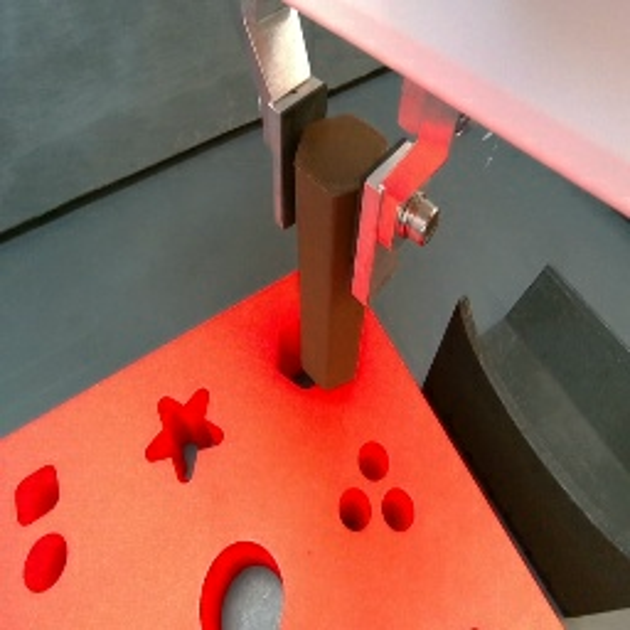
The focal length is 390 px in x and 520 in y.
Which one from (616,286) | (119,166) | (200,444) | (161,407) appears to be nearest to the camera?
(161,407)

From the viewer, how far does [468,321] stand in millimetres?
199

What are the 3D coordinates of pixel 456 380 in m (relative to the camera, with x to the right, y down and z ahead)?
(0.085, 0.027, 0.220)

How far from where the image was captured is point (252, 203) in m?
0.331

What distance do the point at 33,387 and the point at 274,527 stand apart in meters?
0.191

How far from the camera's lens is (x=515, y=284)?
295 mm

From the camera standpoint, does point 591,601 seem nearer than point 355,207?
No

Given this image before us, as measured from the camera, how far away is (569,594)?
0.192 m

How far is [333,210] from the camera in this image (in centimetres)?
12.1

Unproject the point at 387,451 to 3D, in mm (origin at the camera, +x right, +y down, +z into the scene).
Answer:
(39, 49, 188)

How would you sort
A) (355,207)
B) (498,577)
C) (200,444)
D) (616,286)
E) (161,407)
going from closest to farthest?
(355,207)
(498,577)
(161,407)
(200,444)
(616,286)

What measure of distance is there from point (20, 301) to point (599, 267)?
44.7 centimetres

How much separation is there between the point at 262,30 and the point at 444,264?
224 millimetres

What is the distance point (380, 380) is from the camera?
8.05 inches

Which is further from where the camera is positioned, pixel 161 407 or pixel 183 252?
pixel 183 252

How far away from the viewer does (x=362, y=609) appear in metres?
0.159

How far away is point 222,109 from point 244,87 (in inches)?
1.08

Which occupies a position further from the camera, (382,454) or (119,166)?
(119,166)

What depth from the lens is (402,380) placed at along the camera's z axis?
0.204m

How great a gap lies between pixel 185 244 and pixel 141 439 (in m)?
0.151

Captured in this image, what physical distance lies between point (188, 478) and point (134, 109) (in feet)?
0.810

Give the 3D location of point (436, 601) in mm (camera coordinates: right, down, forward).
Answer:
(54, 89, 160)

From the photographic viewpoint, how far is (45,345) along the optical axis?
269 mm
